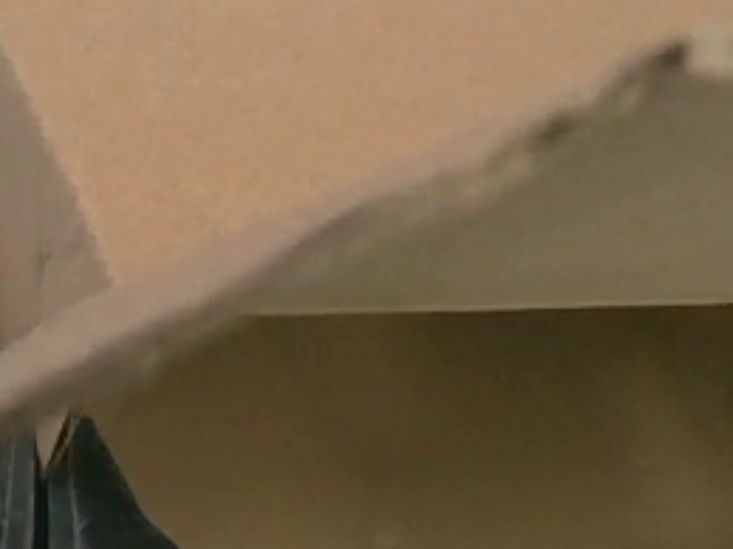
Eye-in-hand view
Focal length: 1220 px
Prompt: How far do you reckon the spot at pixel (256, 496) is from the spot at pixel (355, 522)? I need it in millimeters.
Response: They're about 20 millimeters apart.

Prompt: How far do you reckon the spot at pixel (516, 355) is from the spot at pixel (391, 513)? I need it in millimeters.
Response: They're about 50 millimeters apart.

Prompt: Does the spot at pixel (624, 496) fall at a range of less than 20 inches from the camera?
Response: Yes

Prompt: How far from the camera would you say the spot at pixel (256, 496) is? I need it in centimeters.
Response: 22.0 centimeters.

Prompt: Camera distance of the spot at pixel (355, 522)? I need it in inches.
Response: 9.0 inches or so.

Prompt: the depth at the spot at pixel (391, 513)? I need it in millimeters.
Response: Roughly 233 millimeters from the viewpoint.

